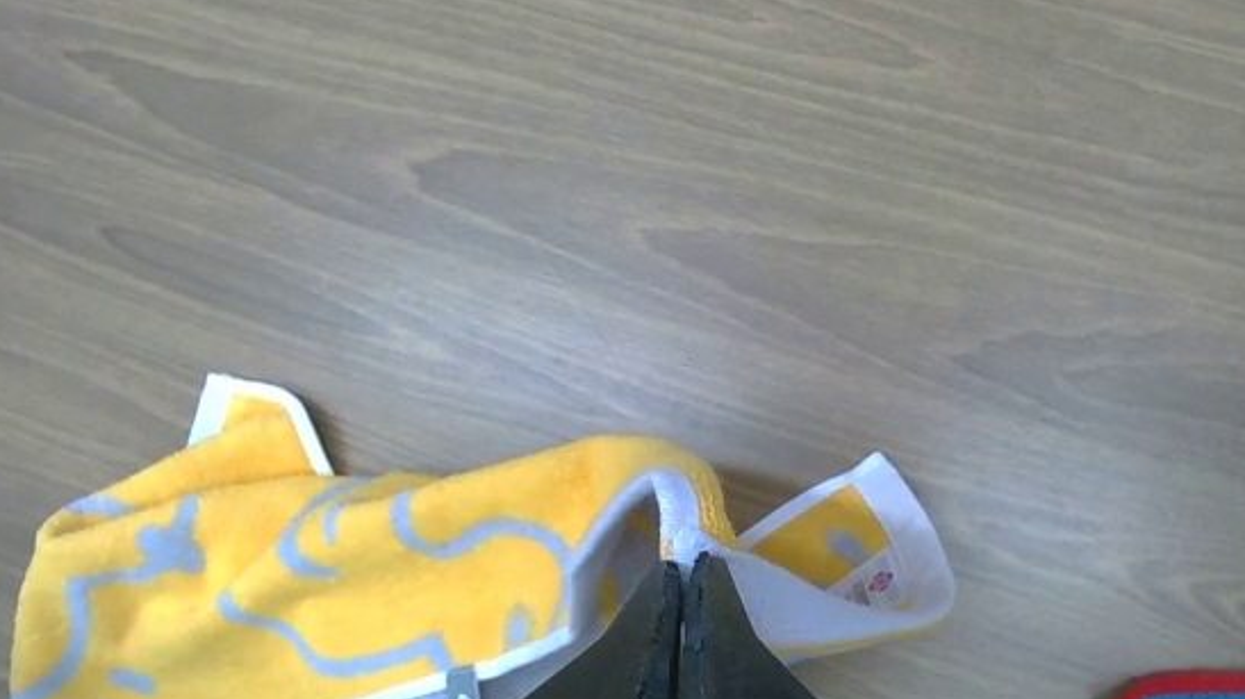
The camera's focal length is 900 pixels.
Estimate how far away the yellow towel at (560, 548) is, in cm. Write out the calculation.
True size: about 35.9 cm
Edge pixels: (32, 559), (938, 541)
Size in the image = sqrt((938 - 32)^2 + (559 - 541)^2) = 906 px
Distance = focal length * true size / size in the image = 900 * 35.9 / 906 = 35.7 cm
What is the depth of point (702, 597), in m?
0.12
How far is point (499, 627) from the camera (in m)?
0.33
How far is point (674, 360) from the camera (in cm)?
35.8
